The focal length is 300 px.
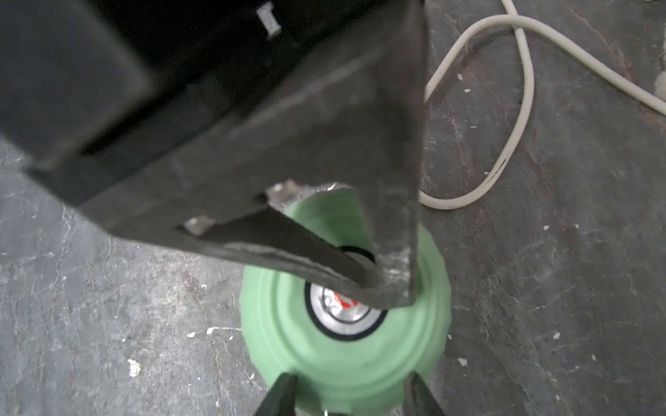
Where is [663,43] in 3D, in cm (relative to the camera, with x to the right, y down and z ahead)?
(30.2, -13.9, 25.5)

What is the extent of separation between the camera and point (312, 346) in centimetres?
9.3

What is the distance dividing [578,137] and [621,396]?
0.178 meters

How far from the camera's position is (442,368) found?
0.191 m

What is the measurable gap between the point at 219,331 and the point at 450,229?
0.573 ft

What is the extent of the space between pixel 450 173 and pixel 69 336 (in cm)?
28.6

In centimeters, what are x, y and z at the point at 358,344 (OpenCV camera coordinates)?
(0.8, 4.1, 9.4)

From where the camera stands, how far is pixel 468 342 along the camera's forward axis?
0.195 meters

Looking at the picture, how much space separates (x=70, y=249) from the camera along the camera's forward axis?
22.6 centimetres

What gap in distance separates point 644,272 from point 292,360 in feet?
0.868

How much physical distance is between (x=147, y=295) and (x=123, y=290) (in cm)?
1.7

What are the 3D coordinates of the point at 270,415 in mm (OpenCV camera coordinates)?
(-15, 48, 74)

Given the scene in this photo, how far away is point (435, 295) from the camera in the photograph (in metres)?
0.101

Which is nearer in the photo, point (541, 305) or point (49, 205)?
point (541, 305)

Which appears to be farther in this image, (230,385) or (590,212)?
(590,212)

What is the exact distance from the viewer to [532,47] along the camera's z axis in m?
0.261

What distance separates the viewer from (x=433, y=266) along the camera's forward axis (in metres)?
0.104

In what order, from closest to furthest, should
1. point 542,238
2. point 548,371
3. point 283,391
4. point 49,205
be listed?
point 283,391
point 548,371
point 542,238
point 49,205

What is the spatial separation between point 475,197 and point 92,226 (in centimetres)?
28.2

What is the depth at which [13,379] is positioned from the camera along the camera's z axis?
0.202 meters

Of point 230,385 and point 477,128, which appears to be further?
point 477,128

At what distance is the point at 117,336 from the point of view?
8.14 inches

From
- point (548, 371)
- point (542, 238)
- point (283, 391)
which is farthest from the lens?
point (542, 238)
